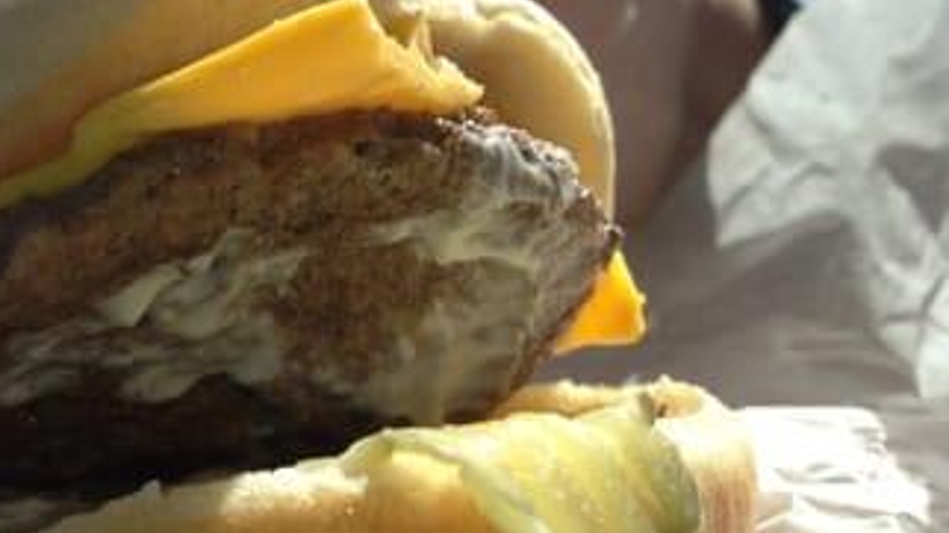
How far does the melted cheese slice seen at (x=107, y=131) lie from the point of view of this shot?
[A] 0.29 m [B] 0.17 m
A
